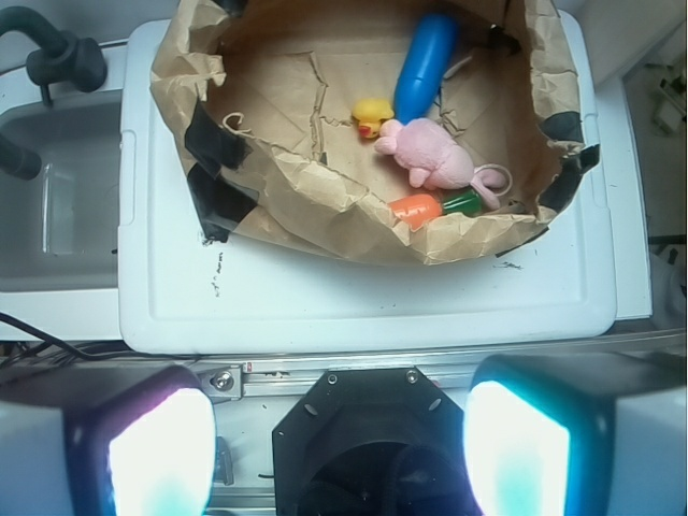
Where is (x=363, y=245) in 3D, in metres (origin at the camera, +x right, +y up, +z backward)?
(0.019, 0.009, -0.185)

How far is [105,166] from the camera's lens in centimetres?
30.2

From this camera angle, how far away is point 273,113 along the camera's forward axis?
0.30 m

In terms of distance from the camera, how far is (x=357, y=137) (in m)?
0.29

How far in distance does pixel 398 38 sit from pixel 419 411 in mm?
302

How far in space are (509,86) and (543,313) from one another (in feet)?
0.62

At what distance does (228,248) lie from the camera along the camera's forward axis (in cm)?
29.1

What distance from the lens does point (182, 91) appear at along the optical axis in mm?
191

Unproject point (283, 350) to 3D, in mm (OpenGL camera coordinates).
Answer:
(-35, -71, -286)

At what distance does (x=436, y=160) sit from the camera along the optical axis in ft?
0.84

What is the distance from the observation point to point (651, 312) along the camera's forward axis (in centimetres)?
28.5

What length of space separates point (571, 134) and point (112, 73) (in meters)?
0.37

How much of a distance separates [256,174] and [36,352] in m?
0.27

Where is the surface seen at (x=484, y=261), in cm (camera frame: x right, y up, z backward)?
(13.0, 0.1, -29.0)

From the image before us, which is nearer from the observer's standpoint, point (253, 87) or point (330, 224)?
point (330, 224)

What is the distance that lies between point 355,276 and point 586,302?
19.7cm

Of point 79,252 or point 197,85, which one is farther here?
point 79,252

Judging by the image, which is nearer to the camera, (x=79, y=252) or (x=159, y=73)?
(x=159, y=73)

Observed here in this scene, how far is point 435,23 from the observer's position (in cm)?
26.8

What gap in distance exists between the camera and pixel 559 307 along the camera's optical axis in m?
0.29

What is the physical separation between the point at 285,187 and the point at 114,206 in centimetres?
20.4
